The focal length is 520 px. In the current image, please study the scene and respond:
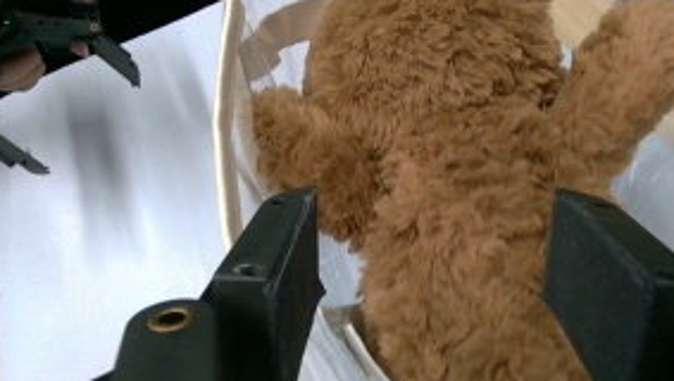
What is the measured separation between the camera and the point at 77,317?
0.397 m

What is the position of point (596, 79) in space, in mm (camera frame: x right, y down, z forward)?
(107, -46, 203)

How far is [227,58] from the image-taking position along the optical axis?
0.690ft

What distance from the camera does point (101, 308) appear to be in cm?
39.8

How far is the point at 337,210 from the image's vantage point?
0.222 metres

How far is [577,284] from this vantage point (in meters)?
0.088

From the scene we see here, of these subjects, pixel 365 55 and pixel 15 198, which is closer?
pixel 365 55

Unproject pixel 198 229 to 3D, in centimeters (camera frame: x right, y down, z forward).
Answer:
(-10.7, 3.1, 41.6)

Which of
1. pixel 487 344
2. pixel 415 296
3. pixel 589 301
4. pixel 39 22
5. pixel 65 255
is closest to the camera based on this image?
pixel 589 301

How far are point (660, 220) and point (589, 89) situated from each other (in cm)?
18.2

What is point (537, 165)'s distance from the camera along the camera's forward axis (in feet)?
0.613

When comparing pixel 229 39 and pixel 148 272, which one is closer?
pixel 229 39

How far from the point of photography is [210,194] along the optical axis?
43.1cm

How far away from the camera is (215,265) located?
39.4 cm

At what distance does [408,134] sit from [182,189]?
0.893 ft

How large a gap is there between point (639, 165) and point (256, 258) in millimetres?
362

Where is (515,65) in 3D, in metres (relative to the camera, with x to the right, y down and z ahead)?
(0.079, -0.055, 0.222)

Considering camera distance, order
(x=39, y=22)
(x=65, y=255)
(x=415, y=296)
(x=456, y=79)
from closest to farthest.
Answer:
(x=415, y=296), (x=456, y=79), (x=39, y=22), (x=65, y=255)

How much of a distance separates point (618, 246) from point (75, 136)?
1.685 ft

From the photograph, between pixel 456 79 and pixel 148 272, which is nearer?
pixel 456 79

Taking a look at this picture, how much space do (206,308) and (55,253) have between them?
41.8cm

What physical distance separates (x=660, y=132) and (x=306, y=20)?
27.3 centimetres

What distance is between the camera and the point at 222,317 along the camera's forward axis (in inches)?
2.89
